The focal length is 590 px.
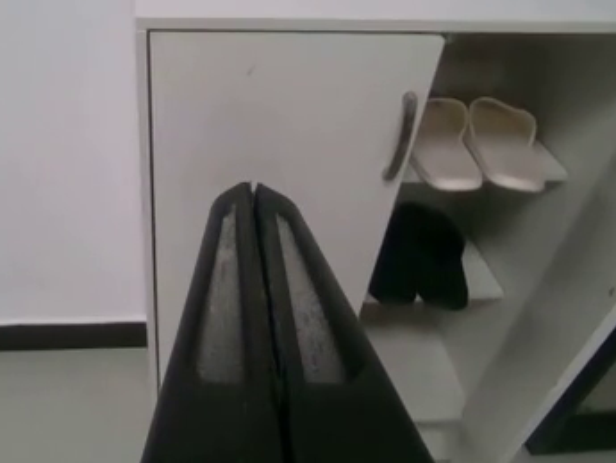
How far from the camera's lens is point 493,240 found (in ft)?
2.824

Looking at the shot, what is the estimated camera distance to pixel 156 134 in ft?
1.562

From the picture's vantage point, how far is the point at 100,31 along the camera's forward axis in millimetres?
673

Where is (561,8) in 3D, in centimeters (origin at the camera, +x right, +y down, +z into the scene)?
(20.4, -18.3, 52.4)

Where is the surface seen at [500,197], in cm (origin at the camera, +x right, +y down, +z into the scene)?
(25.0, -4.5, 84.0)

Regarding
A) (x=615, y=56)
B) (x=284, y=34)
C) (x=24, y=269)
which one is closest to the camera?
(x=284, y=34)

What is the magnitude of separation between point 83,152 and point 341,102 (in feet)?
1.416

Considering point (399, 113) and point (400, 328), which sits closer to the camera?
point (399, 113)

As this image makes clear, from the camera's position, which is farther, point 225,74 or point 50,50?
point 50,50

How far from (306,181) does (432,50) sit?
151mm

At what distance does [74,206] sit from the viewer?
82.6cm

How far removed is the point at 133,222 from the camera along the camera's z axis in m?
0.866

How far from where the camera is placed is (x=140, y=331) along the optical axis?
1014 mm

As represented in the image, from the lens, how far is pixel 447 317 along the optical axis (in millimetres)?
998

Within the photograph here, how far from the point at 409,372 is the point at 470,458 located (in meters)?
0.147

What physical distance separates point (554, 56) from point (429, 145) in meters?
0.189

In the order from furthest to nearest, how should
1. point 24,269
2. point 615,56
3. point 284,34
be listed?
point 24,269 → point 615,56 → point 284,34

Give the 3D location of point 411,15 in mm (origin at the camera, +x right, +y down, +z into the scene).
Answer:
(76, -165, 469)

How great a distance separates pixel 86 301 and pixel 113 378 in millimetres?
147

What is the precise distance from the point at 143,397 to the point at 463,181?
64.5 cm

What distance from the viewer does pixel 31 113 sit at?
71.7cm

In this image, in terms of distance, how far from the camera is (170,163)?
1.637 ft

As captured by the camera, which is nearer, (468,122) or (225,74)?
(225,74)
